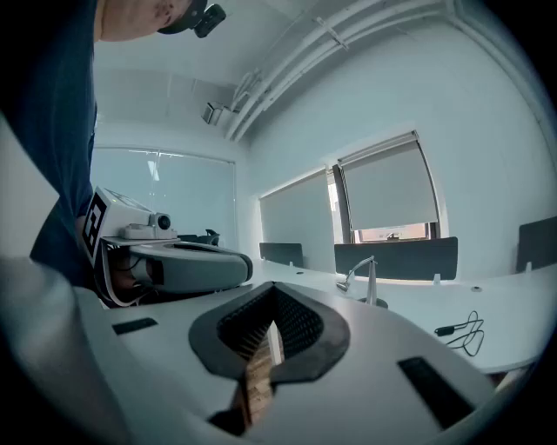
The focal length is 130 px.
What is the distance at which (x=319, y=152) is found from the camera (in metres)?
1.08

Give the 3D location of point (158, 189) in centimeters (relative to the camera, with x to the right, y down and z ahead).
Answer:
(-148.0, -38.9, 126.3)

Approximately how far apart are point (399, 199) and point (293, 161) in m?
1.04

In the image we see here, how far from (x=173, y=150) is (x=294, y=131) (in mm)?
1581

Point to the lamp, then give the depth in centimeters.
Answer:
[371,288], 44.4 centimeters

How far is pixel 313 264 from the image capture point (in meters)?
1.31

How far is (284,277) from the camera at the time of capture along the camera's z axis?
104.3 centimetres

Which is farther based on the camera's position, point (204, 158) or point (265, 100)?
point (204, 158)

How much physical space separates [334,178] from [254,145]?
146.2 cm

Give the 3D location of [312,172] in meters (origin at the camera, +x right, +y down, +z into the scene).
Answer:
(0.353, -0.503, 1.306)

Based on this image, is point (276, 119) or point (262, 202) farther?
point (262, 202)

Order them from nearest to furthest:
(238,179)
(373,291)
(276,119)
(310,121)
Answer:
(373,291)
(310,121)
(276,119)
(238,179)

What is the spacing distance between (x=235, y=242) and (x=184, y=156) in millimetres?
1422

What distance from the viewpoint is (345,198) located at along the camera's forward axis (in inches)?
44.22

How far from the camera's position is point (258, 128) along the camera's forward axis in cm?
189.4

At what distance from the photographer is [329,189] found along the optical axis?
3.955 ft

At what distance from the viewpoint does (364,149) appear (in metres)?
0.92

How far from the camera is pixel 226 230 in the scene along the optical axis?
5.852ft
